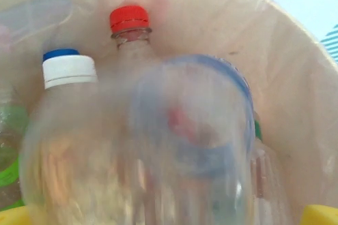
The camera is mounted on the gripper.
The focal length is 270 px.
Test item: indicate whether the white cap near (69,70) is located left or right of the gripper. left
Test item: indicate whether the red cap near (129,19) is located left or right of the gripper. left
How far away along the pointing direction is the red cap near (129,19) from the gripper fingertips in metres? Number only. 0.148
